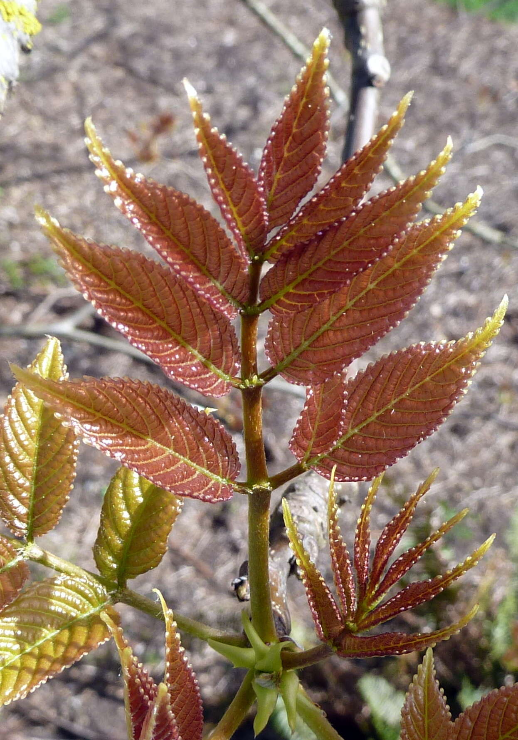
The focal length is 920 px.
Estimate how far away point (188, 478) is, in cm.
25.3
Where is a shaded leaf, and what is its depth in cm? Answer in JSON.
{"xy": [146, 432], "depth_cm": 24.2}
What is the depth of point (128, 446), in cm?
23.9
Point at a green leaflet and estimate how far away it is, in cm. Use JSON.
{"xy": [133, 527], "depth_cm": 31.0}
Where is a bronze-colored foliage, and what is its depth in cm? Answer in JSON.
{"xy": [368, 582], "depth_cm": 27.6}
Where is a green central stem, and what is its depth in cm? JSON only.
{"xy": [256, 473], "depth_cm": 26.8}
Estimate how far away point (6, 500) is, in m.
0.295
